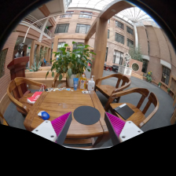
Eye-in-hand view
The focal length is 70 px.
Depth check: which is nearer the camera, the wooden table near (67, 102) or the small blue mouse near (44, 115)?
small blue mouse
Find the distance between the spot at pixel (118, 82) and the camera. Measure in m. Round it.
1.63
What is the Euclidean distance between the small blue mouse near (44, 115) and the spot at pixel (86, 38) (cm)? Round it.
483
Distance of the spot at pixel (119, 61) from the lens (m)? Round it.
7.85
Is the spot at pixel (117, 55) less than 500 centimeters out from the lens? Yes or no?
no
